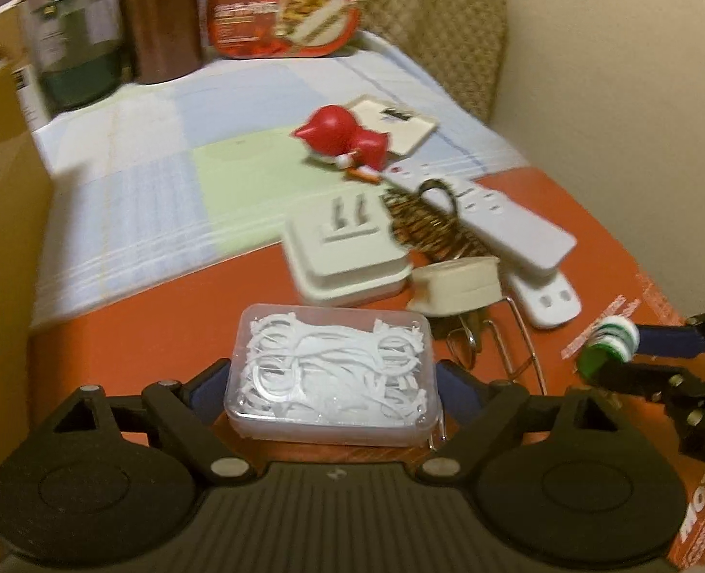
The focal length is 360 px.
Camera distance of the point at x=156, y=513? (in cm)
around 4.4 centimetres
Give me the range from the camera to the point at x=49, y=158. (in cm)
around 25.9 centimetres
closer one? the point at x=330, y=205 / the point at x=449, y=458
the point at x=449, y=458
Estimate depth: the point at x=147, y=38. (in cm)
around 31.5 centimetres
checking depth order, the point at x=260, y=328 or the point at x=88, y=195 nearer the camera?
the point at x=260, y=328
